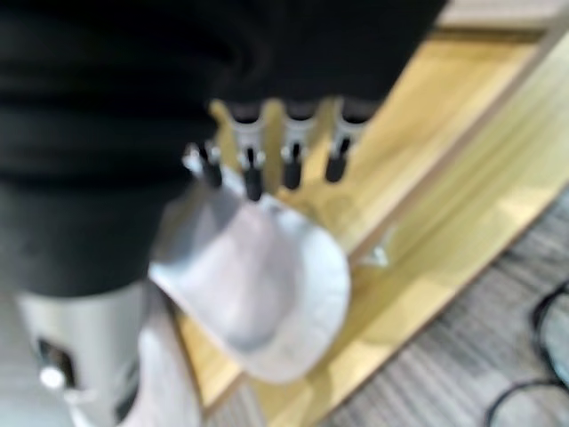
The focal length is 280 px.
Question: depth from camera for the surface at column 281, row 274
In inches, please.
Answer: 6.0 inches

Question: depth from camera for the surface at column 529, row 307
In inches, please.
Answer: 11.8 inches

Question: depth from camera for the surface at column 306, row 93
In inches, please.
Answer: 3.1 inches

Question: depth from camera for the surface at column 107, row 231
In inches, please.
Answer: 2.8 inches

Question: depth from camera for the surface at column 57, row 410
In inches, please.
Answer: 17.7 inches

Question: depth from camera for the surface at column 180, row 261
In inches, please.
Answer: 7.9 inches

